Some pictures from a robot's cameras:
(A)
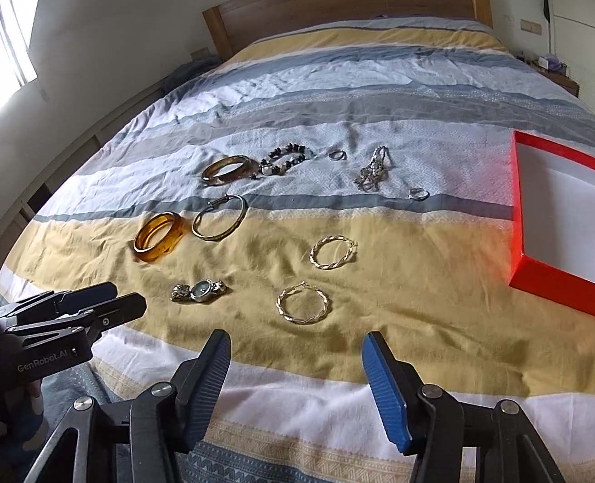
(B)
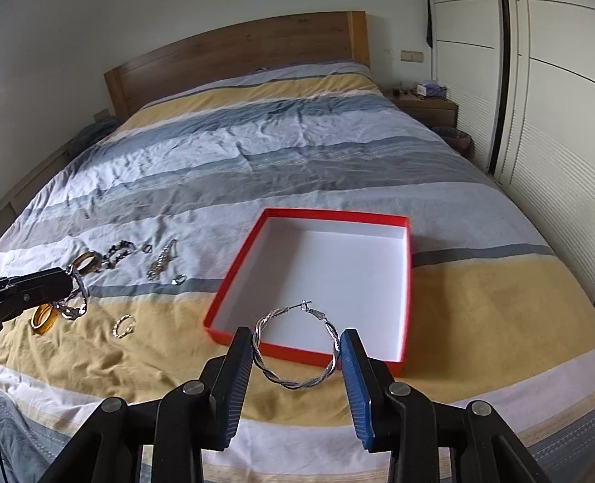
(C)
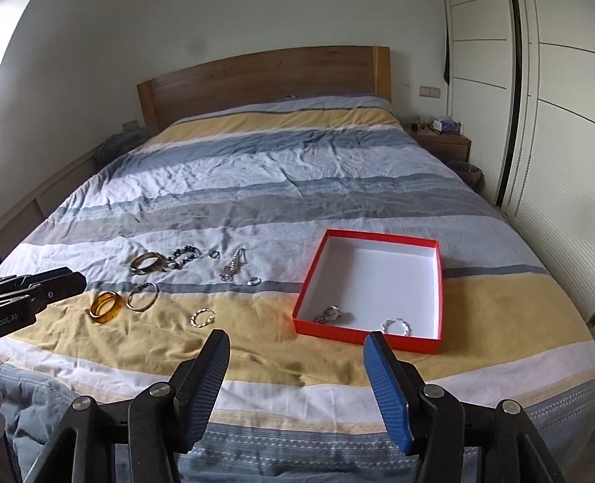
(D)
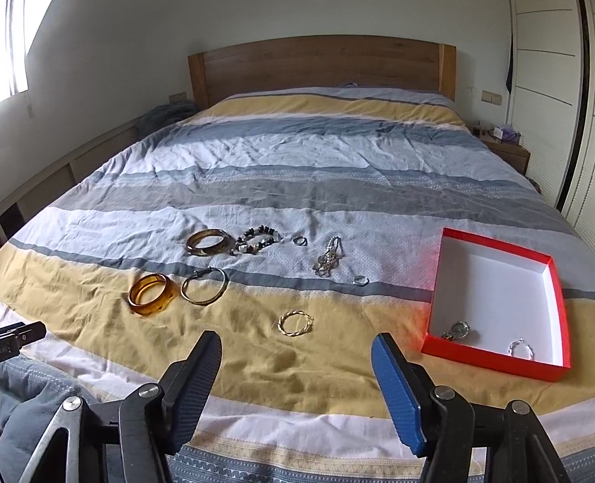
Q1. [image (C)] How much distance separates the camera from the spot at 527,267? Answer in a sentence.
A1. The spot at 527,267 sits 42.4 centimeters from the camera.

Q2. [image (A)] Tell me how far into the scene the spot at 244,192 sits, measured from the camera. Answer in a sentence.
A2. Seen from the camera, the spot at 244,192 lies at a depth of 34.1 centimeters.

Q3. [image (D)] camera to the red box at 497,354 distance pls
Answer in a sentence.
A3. From the lens, the red box at 497,354 is about 22.6 centimeters away.

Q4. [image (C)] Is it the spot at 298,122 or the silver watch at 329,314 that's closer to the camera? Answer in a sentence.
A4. Between the spot at 298,122 and the silver watch at 329,314, the one closer to the camera is the silver watch at 329,314.

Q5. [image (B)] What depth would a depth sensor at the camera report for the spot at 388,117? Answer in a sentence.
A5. The spot at 388,117 has a depth from the camera of 84.4 centimeters.

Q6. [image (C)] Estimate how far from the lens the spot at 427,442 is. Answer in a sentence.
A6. The estimated depth of the spot at 427,442 from the camera is 4.9 centimeters.

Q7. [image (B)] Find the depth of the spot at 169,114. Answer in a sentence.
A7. Seen from the camera, the spot at 169,114 lies at a depth of 132.7 centimeters.

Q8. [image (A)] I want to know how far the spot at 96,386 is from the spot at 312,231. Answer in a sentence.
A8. The vector from the spot at 96,386 to the spot at 312,231 has a length of 26.0 centimeters.

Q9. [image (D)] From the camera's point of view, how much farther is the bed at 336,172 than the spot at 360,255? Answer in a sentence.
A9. The difference in camera distance, the bed at 336,172 minus the spot at 360,255, is 27.9 centimeters.

